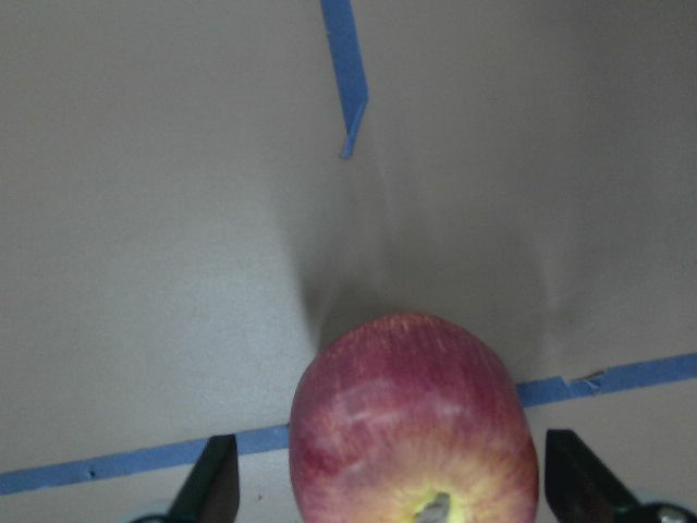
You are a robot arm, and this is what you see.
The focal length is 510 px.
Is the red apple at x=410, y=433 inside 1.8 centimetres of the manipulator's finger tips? no
